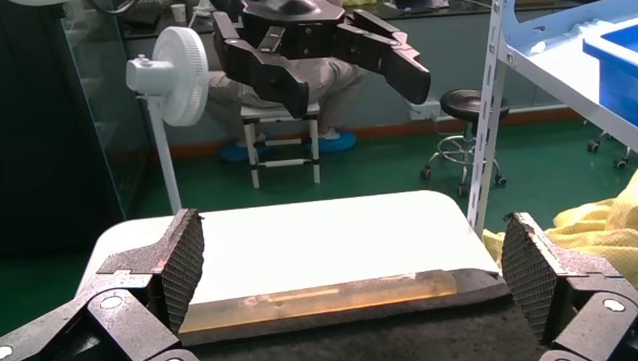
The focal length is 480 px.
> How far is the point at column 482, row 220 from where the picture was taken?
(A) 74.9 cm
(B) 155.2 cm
(A)
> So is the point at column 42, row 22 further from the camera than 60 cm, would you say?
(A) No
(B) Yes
(B)
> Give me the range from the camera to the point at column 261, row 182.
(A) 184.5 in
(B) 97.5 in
(B)
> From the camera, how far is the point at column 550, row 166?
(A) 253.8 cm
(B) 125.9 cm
(A)
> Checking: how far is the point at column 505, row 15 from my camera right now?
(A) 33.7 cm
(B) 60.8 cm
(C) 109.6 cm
(B)
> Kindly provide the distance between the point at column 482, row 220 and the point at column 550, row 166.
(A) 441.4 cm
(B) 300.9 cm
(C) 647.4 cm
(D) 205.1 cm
(D)
